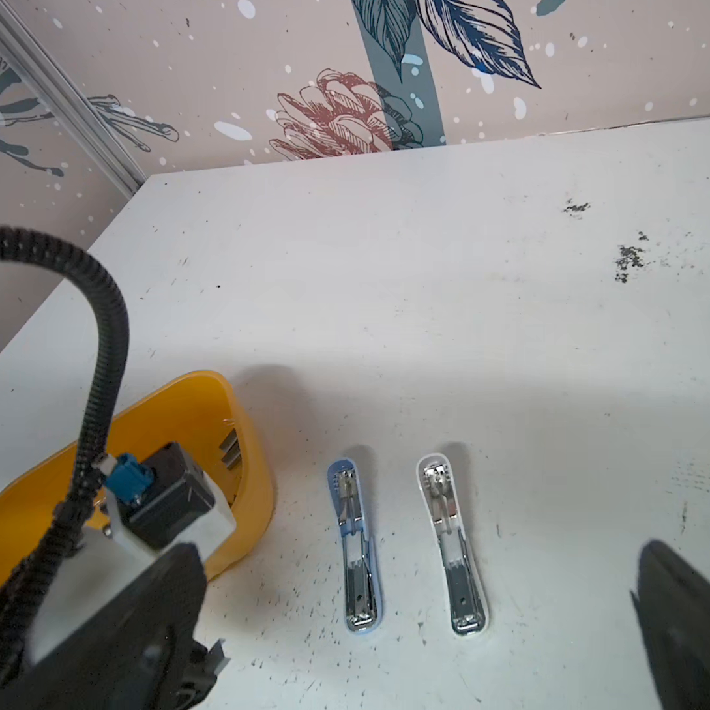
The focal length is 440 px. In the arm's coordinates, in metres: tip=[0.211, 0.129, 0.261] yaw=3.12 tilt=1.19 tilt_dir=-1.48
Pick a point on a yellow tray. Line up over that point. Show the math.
Yellow tray: at (193, 412)
Where the gripper would land: (524, 658)
Error right in the picture ≈ -0.285 m
Error up in the picture ≈ 0.188 m
Picture right, in the arm's axes = (cos(yaw), sin(yaw)) = (cos(3.12), sin(3.12)) = (-1.000, 0.022)
Picture up, in the arm's axes = (-sin(yaw), cos(yaw)) = (-0.022, -1.000)
Move = error right × picture right + error up × picture up = -0.285 × (-1.000, 0.022) + 0.188 × (-0.022, -1.000) = (0.281, -0.194) m
Goal = tip + move = (0.211, 0.129) + (0.281, -0.194) = (0.492, -0.065) m
Length of the move = √(0.281² + (-0.194)²) = 0.341 m
Lined up to begin with (within 0.02 m)? 0.341 ≥ 0.02, so no
